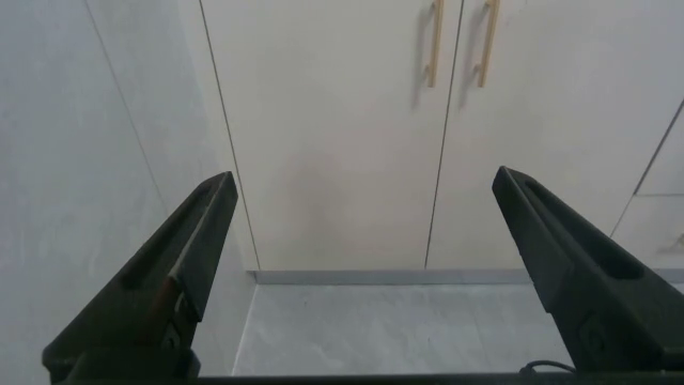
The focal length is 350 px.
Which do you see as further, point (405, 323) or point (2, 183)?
point (405, 323)

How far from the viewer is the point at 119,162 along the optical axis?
0.421 meters

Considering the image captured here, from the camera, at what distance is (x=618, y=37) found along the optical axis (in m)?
0.540

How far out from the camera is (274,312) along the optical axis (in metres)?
0.852

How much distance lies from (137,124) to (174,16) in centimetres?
18.8

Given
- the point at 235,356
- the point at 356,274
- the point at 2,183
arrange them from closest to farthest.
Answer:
the point at 2,183 → the point at 235,356 → the point at 356,274

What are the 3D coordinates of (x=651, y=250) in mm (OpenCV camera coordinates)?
(712, 125, 795)

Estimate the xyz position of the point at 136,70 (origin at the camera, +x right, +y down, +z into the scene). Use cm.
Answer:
(-26.6, -16.4, 44.6)

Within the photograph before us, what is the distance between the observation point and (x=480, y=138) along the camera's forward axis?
638 mm

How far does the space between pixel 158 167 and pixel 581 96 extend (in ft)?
2.272

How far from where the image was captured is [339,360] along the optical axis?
759mm

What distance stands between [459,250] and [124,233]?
653mm

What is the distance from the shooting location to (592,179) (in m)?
0.688

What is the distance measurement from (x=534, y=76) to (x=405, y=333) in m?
0.591

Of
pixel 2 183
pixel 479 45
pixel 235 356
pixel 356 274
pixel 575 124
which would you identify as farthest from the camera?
pixel 356 274

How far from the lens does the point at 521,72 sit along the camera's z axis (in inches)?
22.47

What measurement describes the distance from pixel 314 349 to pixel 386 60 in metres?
0.617

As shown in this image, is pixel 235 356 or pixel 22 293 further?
pixel 235 356

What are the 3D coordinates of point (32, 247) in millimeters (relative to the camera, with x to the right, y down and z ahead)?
(-285, 47, 316)

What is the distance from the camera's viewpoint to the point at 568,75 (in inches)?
22.57

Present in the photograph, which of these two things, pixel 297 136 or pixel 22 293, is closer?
pixel 22 293

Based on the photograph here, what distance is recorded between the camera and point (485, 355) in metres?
0.762

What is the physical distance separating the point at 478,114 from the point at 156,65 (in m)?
0.516
